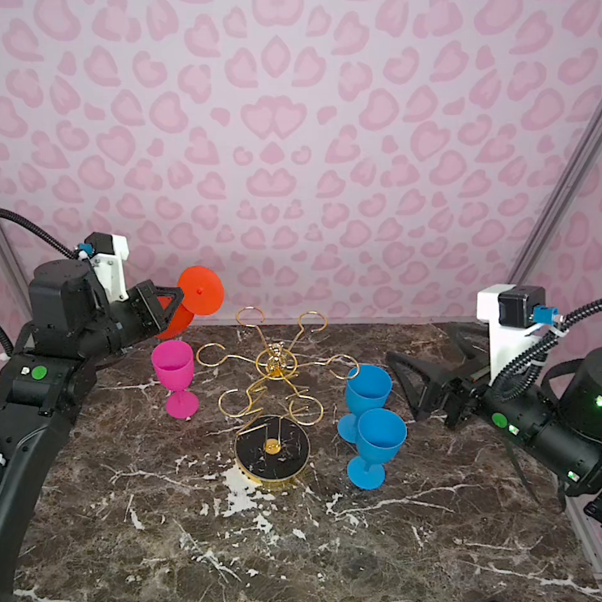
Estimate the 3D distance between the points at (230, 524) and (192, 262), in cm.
59.7
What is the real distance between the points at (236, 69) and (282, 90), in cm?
8.8
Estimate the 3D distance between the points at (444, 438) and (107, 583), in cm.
72.5
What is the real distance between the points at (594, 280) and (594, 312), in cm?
67.7
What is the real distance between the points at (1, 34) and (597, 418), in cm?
98.2
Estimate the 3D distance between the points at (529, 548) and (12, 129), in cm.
122.6
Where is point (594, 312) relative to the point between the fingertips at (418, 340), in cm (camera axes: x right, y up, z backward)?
9.1, 1.5, 14.8
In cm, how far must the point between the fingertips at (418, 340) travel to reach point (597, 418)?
20.2
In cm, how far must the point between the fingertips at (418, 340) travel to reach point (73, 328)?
38.3
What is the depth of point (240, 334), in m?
1.206
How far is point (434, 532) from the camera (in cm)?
88.6
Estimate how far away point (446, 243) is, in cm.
110.3
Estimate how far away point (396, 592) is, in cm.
82.1
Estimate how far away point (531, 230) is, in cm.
106.2
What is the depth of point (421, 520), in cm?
90.1
